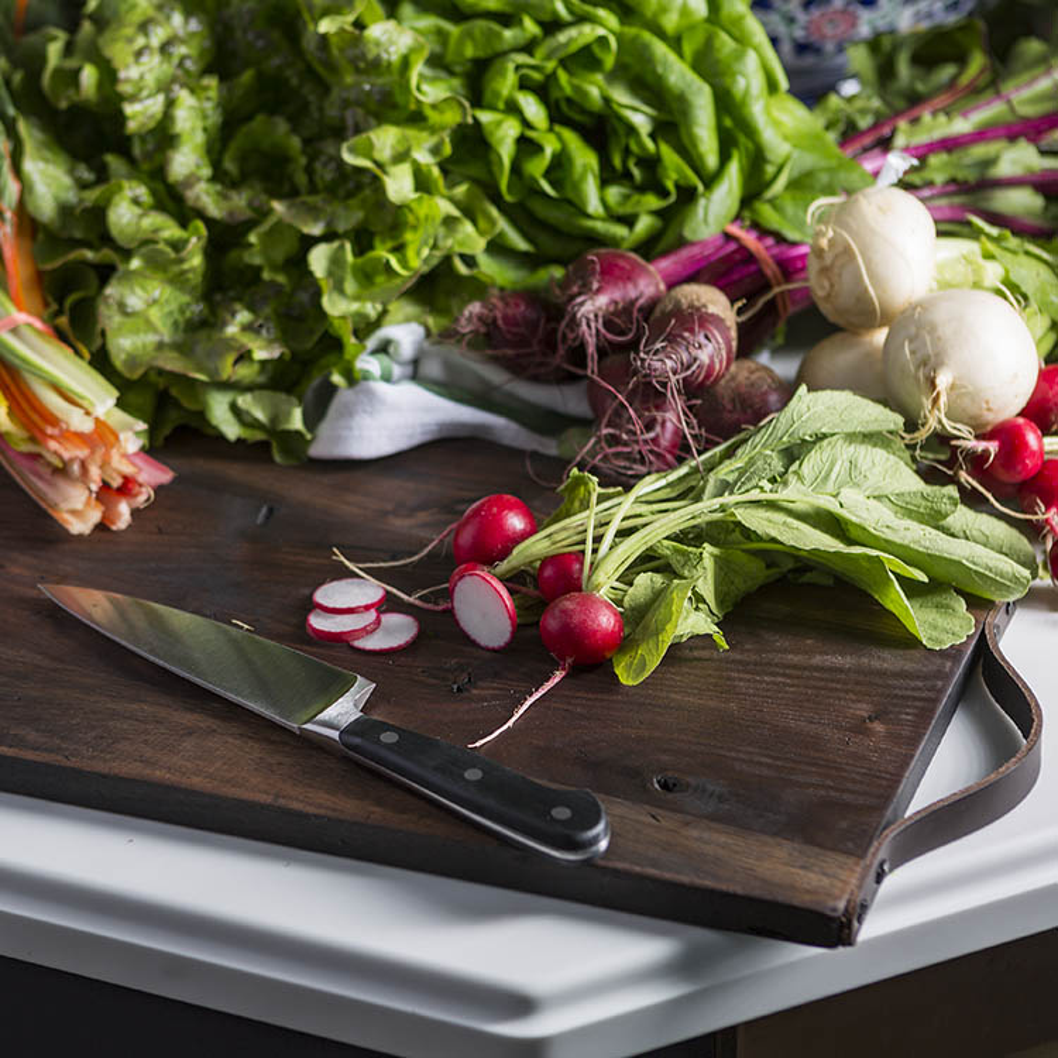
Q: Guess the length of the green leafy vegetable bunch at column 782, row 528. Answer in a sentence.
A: My estimate is 21.8 centimetres.
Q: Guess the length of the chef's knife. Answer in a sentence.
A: My estimate is 23.6 centimetres.
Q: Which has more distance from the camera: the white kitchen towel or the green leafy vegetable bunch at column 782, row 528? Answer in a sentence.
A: That would be the white kitchen towel.
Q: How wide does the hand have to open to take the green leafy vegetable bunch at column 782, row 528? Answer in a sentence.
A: I'd put it at 10.6 centimetres.
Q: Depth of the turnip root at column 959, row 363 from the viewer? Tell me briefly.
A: Around 87.3 centimetres.
